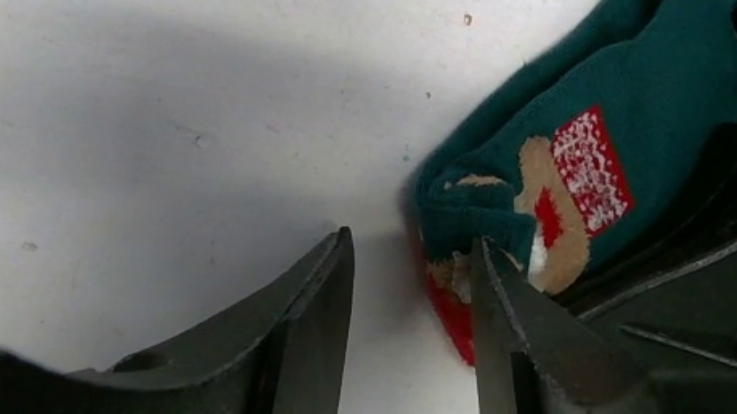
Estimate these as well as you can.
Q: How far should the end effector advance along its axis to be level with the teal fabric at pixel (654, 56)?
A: 8.0 cm
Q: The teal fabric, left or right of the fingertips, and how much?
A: 7.6 cm right
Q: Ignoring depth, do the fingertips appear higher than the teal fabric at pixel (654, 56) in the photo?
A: no
